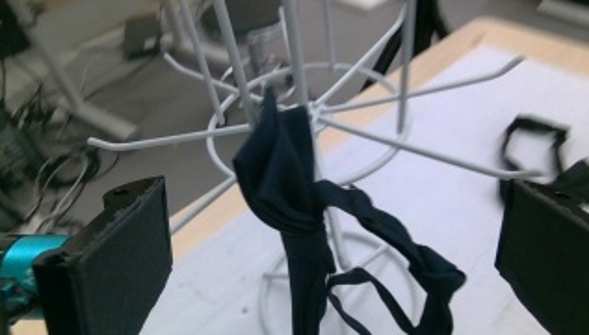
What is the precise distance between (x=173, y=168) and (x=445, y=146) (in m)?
1.203

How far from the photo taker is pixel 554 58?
59.4 cm

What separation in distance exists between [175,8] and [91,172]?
0.923m

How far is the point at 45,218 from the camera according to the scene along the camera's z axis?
1.351m

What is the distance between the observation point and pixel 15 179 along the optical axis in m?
1.450

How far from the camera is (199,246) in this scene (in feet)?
1.335

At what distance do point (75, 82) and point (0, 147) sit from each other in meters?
0.733

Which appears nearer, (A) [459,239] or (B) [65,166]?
(A) [459,239]

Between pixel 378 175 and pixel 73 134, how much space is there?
5.280ft

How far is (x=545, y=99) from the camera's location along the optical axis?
1.659ft

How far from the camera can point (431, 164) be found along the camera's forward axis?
0.449m

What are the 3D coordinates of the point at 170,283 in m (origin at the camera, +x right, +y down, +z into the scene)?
(-0.119, 0.111, 0.381)

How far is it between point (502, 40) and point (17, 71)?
7.975 ft

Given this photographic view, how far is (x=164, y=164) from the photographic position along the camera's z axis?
1512 millimetres

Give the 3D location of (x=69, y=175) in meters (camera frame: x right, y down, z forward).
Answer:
(-0.839, 0.032, 1.498)

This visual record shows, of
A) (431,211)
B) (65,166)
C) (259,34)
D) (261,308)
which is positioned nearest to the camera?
(261,308)

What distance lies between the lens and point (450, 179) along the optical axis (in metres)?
0.432

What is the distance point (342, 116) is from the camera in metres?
0.535

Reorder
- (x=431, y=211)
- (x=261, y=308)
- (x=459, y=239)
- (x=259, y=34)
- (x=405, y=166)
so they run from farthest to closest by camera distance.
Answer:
(x=259, y=34) > (x=405, y=166) > (x=431, y=211) > (x=459, y=239) > (x=261, y=308)

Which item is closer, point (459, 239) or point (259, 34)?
point (459, 239)

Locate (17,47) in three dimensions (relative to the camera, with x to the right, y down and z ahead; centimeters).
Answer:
(-160.6, -69.5, 234.0)

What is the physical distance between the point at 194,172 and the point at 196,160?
0.058 meters

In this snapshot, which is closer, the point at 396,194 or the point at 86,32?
the point at 396,194
